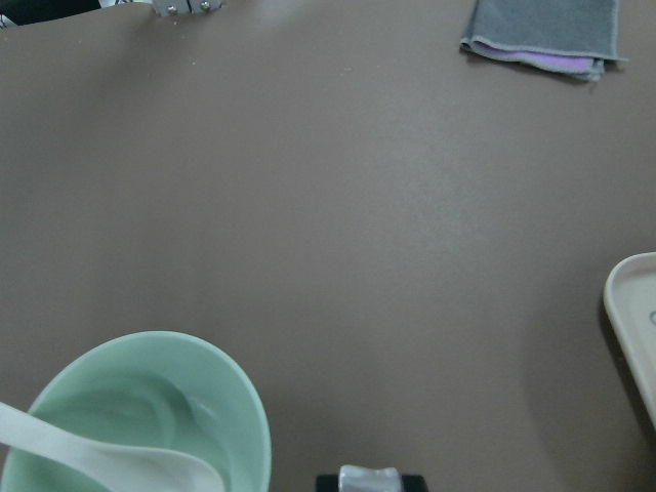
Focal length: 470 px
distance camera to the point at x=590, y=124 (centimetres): 38
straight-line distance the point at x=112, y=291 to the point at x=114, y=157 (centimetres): 12
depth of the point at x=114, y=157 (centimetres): 40
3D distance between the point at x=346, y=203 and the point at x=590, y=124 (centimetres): 21
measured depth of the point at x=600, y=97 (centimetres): 39
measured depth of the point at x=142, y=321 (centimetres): 33
